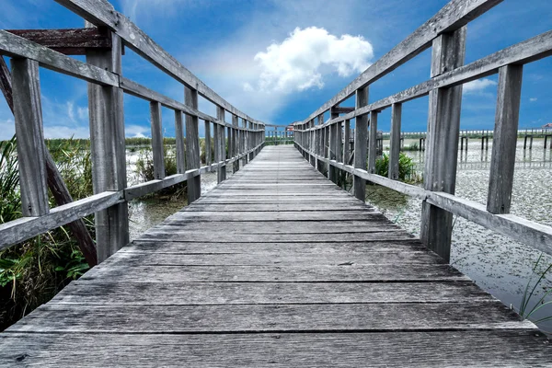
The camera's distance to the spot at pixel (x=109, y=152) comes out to 165 centimeters.
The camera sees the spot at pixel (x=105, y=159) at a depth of 166 centimeters.
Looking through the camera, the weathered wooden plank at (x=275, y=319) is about 119 centimeters away.
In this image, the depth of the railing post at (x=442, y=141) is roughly 166 centimeters.
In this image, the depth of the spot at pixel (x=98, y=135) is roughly 165 centimeters.
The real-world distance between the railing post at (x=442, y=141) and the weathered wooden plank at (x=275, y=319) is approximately 102 centimeters.
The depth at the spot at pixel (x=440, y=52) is 163 centimeters.
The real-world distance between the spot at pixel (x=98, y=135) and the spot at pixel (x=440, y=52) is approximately 144 centimeters.
